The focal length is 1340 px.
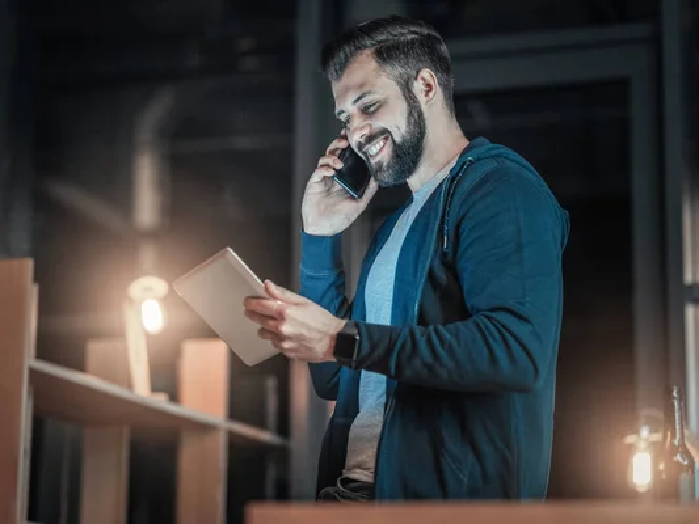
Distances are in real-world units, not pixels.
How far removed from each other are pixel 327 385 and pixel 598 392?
4464 millimetres

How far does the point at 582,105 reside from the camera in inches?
179

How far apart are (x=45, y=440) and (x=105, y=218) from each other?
1808 millimetres

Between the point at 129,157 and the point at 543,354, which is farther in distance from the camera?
the point at 129,157

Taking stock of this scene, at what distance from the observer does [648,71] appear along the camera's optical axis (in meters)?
4.07

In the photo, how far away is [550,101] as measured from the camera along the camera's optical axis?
16.2 feet

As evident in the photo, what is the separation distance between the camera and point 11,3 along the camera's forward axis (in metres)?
4.61

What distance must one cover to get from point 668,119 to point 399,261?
7.79 ft

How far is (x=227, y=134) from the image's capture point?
18.1ft

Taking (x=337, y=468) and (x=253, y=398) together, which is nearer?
(x=337, y=468)

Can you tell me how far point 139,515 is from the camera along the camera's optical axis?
16.1 ft

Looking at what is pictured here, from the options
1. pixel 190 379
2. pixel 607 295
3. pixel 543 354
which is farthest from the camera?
pixel 607 295

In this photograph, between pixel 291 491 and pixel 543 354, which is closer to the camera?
pixel 543 354

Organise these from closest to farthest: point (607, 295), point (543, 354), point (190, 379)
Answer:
point (543, 354)
point (190, 379)
point (607, 295)

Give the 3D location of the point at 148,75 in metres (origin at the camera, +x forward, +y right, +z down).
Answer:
(4.83, -0.72, -0.67)

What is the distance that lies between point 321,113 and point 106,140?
129 centimetres

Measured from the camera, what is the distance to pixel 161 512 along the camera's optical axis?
491 cm

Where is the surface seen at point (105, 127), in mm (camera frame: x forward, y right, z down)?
(5177, -942, -519)

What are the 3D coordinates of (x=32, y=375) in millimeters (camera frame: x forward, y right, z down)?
(2696, -638, 228)

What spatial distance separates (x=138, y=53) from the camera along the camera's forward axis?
487 cm

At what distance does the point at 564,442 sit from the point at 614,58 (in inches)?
58.1

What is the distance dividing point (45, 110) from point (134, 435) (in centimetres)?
147

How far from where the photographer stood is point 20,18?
466 centimetres
